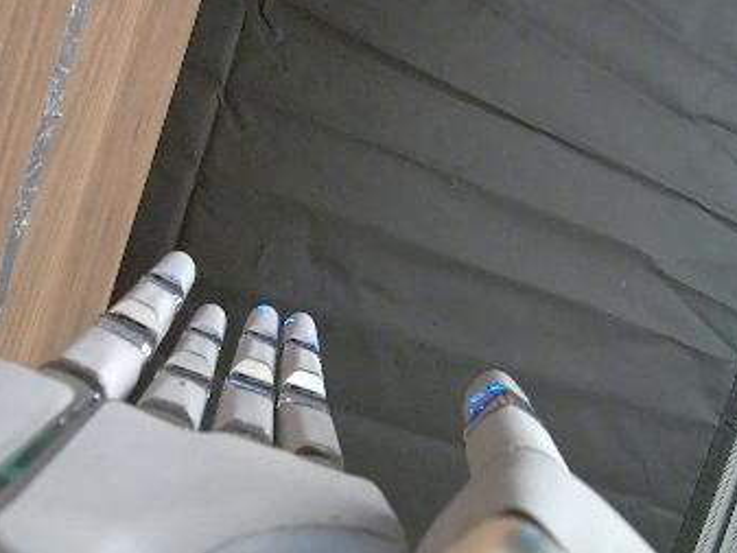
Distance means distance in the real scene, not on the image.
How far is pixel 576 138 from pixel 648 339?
10.31 inches

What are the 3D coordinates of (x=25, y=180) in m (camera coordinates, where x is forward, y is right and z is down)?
(0.267, -0.199, -0.051)

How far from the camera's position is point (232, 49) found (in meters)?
0.548

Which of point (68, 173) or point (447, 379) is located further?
point (447, 379)

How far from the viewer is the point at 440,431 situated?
0.612m

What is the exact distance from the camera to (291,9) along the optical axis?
56.4 cm

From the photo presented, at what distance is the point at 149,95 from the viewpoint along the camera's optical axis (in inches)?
17.55

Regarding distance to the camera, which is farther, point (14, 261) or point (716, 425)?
point (716, 425)

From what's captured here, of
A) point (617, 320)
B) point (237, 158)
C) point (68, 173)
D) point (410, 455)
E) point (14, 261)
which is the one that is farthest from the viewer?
point (617, 320)

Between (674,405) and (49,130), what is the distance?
76.8 cm

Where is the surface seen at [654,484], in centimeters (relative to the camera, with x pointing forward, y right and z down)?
(69.1, 38.4, 26.4)

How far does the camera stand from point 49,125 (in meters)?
0.277

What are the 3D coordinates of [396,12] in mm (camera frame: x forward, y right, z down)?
(593, 28, -279)

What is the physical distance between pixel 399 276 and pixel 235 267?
0.638 feet

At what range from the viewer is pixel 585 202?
2.151 feet

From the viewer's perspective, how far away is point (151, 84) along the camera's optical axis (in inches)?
17.41

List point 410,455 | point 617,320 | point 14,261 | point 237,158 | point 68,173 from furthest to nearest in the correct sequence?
point 617,320
point 410,455
point 237,158
point 68,173
point 14,261

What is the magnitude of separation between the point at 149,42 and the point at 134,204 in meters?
0.159

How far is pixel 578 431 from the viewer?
0.660m

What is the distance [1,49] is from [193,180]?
32.5 cm

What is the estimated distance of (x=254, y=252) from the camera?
1.820 feet

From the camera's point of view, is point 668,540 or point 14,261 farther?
point 668,540

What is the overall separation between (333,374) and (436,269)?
0.171 meters
